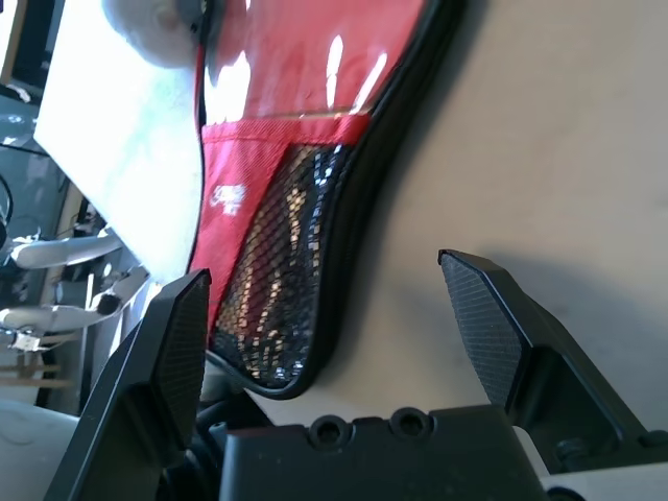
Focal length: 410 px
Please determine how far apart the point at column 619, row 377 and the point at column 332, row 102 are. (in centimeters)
distance from the point at column 619, row 377 to the point at column 332, row 102 is roughly 15.0cm
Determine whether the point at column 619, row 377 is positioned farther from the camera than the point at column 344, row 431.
Yes.
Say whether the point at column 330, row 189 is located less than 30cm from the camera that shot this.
Yes.
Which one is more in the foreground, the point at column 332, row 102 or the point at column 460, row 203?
Out of the point at column 332, row 102 and the point at column 460, row 203, closest to the camera is the point at column 460, row 203.
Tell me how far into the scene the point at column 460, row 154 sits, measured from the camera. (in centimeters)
The z-distance from the camera to the point at column 460, row 154 is 15.8cm.
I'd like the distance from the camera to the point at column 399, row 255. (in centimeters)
Judging by eye, the point at column 399, row 255 is 17.4cm from the camera.
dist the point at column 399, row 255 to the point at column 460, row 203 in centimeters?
The real-world distance between the point at column 399, row 255 and the point at column 460, row 203 is approximately 3.4cm.
